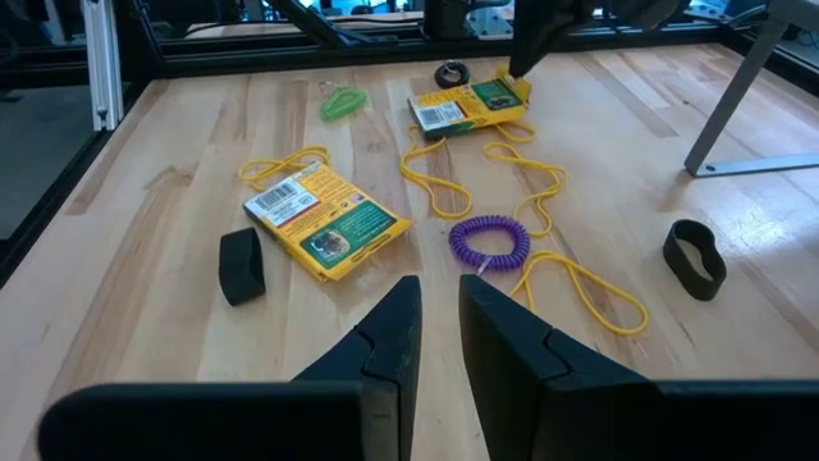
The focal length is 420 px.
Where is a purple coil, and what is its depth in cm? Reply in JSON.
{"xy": [509, 261], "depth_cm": 27.2}
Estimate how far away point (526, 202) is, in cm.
32.2
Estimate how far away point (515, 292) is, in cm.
26.3
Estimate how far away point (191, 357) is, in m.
0.233
